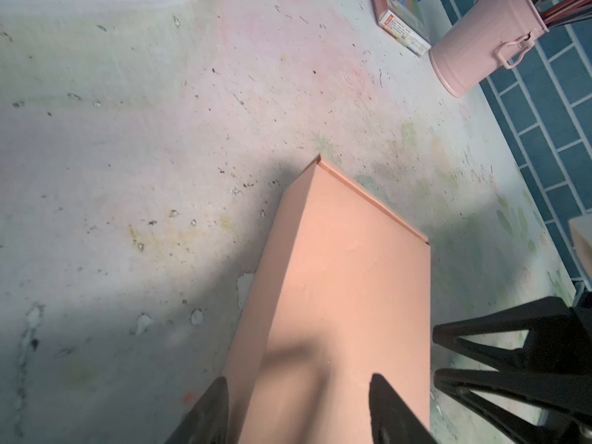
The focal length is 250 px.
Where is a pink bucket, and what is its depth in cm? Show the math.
Position in the image: (497, 31)
Edge pixels: (461, 18), (512, 67)
Size in the image = sqrt((512 - 461)^2 + (67 - 18)^2) = 71 px
Real size ≈ 10.1 cm
Depth = focal length * real size / size in the image = 250 * 10.1 / 71 = 35.6 cm
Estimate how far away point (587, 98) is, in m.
0.47
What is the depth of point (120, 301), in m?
0.11
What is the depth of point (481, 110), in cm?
48.8
